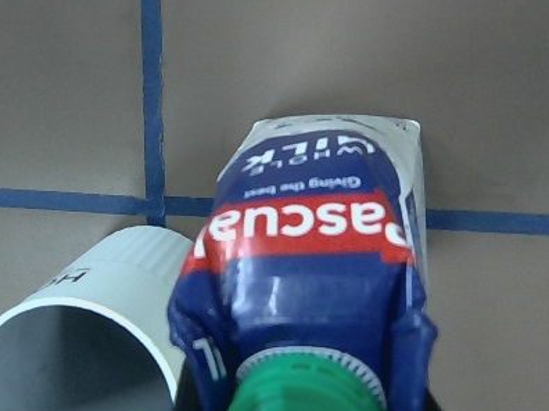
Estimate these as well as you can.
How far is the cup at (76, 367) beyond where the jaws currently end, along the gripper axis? 0.136 m
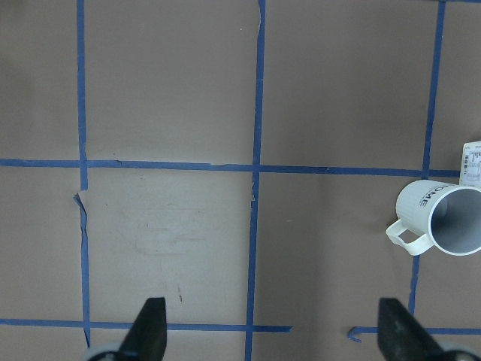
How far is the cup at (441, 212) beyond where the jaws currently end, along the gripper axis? 0.339 m
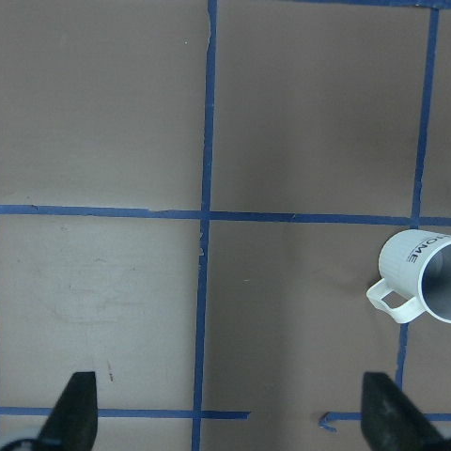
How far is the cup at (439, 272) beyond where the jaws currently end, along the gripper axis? 0.340 m
